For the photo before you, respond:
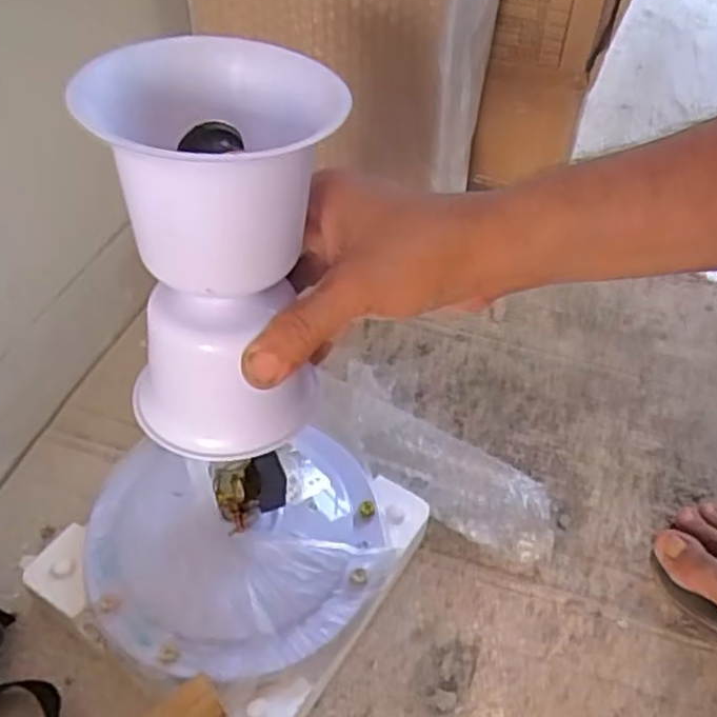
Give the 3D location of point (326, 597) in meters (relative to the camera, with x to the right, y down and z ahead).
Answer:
(-0.019, 0.148, 0.483)

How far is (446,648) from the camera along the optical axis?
1.712 feet

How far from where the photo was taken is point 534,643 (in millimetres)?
529

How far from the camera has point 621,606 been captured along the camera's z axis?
0.547 meters

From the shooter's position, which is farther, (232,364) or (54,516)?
(54,516)

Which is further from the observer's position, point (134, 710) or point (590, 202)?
point (134, 710)

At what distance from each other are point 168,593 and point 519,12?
23.17 inches

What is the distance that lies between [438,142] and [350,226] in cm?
35.1

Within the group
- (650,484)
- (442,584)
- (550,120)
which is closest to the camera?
(442,584)

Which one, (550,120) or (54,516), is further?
(550,120)

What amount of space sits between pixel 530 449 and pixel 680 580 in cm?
15.3

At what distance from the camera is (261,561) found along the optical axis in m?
0.479

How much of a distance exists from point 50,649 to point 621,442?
45.7 centimetres

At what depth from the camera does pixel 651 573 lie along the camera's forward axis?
0.564 metres

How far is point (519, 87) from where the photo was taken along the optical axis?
76.4 cm

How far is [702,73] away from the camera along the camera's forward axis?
43.64 inches

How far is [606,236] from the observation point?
314 mm

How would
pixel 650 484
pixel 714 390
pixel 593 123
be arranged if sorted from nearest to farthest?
pixel 650 484 < pixel 714 390 < pixel 593 123

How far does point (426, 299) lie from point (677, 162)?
0.385ft

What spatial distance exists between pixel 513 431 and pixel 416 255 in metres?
0.370

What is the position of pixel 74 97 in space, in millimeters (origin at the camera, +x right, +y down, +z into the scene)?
(-101, -93, 273)

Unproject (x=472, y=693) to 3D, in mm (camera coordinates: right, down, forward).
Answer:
(75, 218, 505)

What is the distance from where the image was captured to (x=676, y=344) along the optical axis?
0.727 metres
